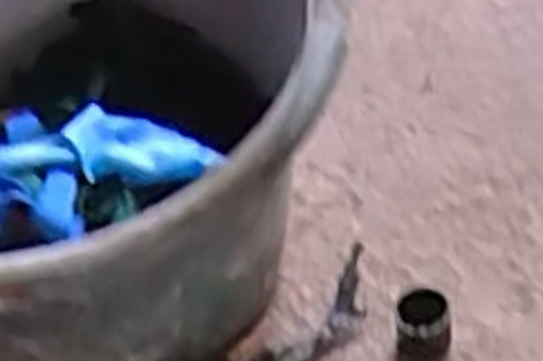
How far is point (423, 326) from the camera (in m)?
0.538
